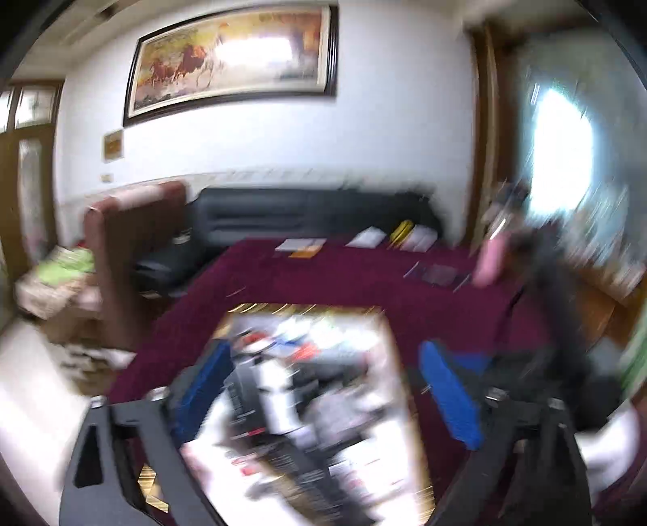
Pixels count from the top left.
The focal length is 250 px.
In camera coordinates, pixel (335, 400) has a depth of 0.22 meters.
The camera sees pixel (210, 121) at a depth of 1.47 meters.
The image puts pixel (139, 266) at a depth of 1.09 meters.
